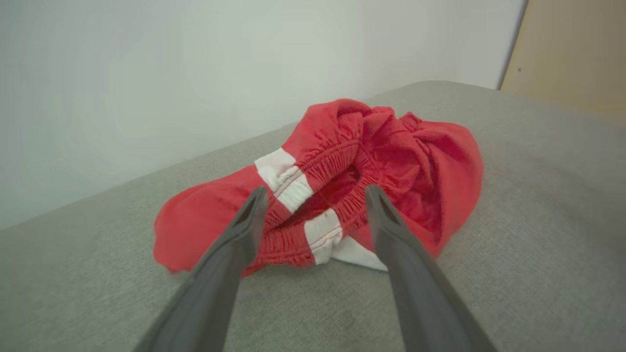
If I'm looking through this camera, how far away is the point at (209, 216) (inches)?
6.0 inches.

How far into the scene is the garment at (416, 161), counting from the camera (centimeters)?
18.8 centimeters.

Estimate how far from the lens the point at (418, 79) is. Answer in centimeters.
79.1 centimeters.

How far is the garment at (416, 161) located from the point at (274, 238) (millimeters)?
125 millimeters.

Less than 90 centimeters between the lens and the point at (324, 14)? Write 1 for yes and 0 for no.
1

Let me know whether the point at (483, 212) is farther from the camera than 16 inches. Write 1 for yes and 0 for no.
0

